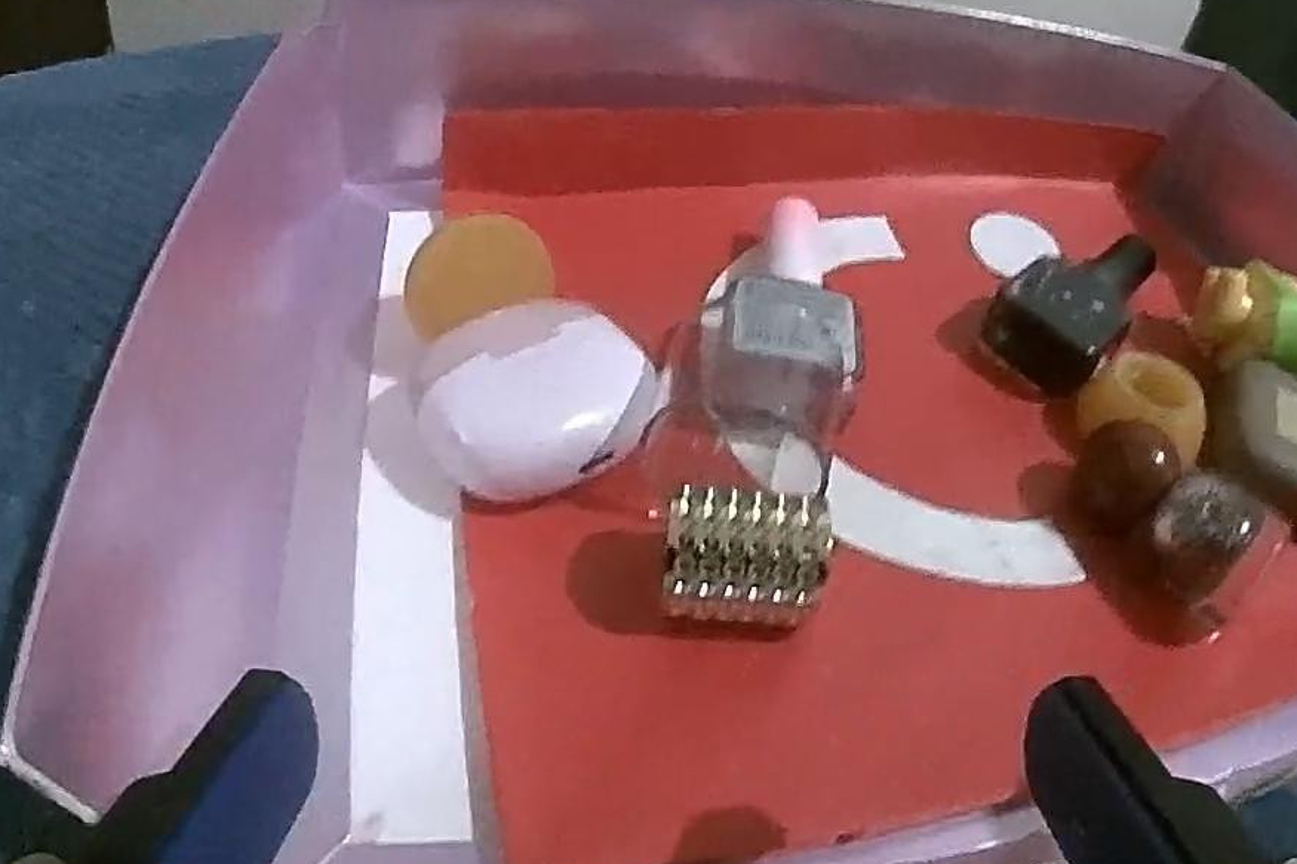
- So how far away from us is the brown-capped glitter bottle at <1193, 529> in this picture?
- about 180 mm
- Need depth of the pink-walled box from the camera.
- about 140 mm
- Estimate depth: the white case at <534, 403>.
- about 184 mm
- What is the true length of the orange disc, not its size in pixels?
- about 35 mm
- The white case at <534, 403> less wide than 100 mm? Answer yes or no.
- yes
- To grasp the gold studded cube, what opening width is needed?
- about 30 mm
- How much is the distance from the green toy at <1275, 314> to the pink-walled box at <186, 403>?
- about 272 mm
